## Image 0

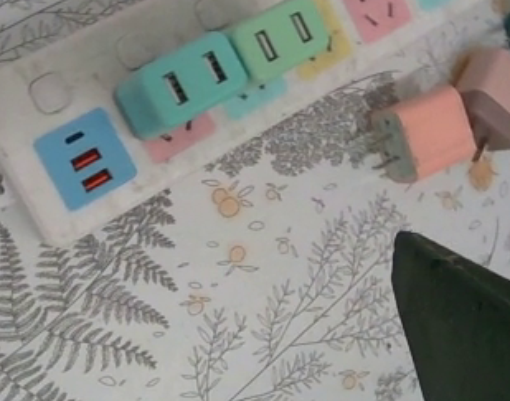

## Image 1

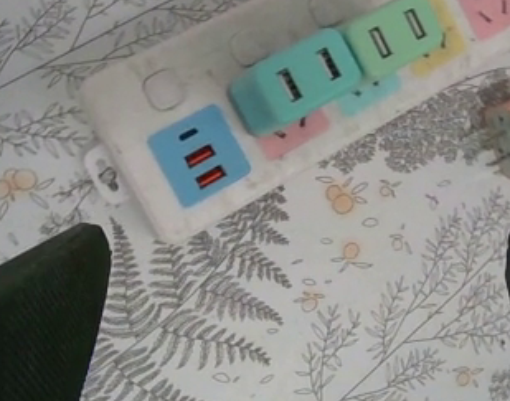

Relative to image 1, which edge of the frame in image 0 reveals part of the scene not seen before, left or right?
Right.
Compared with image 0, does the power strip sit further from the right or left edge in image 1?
Left.
